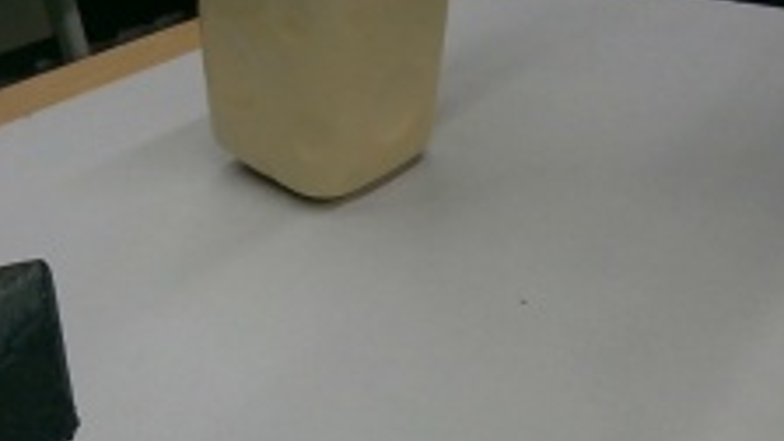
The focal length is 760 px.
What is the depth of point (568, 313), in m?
0.271
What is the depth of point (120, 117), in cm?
40.5
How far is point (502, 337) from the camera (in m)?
0.261
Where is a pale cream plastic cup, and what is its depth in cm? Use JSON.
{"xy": [323, 5], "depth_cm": 26.9}
